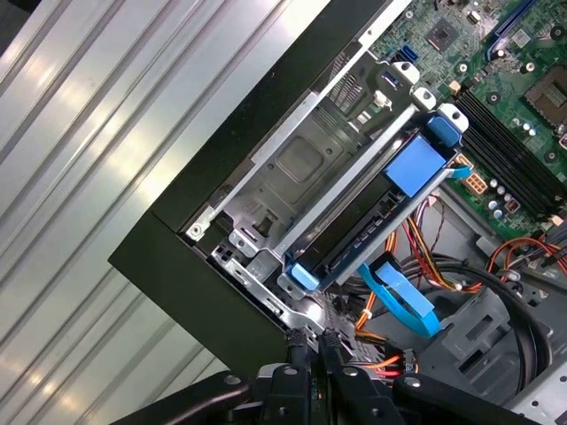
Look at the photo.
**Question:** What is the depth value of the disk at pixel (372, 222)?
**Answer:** 19 cm

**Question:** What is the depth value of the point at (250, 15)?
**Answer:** 33 cm

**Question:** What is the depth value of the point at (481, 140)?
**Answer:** 31 cm

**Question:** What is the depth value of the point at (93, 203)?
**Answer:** 35 cm

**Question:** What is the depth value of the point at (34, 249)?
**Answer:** 36 cm

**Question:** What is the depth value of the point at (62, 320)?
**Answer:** 37 cm

